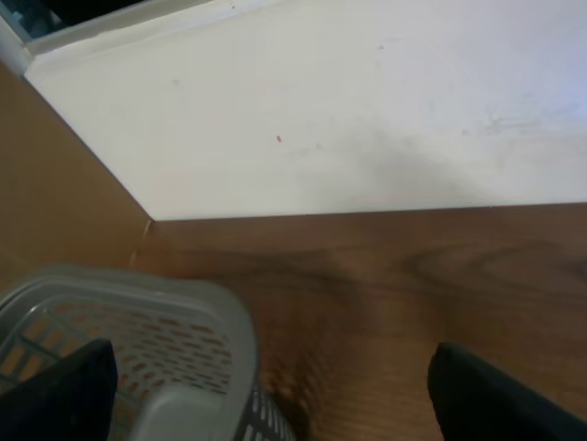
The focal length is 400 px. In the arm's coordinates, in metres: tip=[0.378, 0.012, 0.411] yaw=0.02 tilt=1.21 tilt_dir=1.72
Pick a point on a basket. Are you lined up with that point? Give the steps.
Basket: at (121, 311)
Spot straight below the gripper: below the picture
Gap right in the picture ≈ -0.206 m
Gap up in the picture ≈ 0.144 m
Picture right, in the arm's axes = (cos(yaw), sin(yaw)) = (cos(0.02), sin(0.02)) = (1.000, 0.020)
Picture up, in the arm's axes = (-sin(yaw), cos(yaw)) = (-0.020, 1.000)
Move = gap right * picture right + gap up * picture up = -0.206 * (1.000, 0.020) + 0.144 * (-0.020, 1.000) = (-0.209, 0.140) m
Target = tip + move = (0.378, 0.012) + (-0.209, 0.140) = (0.169, 0.152) m
Distance to move = sqrt((-0.209)^2 + 0.140^2) = 0.252 m
Lined up (within 0.02 m)? 0.252 >= 0.02, so no
